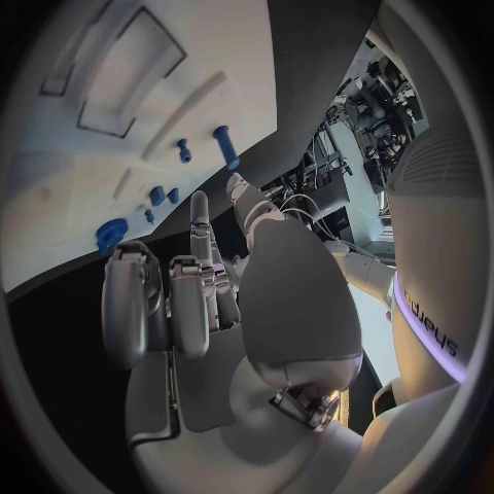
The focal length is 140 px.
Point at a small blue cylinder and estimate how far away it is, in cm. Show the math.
Location: (220, 134)
Edges: (218, 128), (236, 167)
Span in pixels = √((236 − 218)² + (167 − 128)²) = 43 px
True span ≈ 4.6 cm
Depth = focal length × true span ÷ span in pixels = 140 × 4.6 ÷ 43 = 15.0 cm
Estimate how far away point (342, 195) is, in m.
1.286
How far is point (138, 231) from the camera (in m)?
0.278
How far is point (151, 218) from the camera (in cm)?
21.0
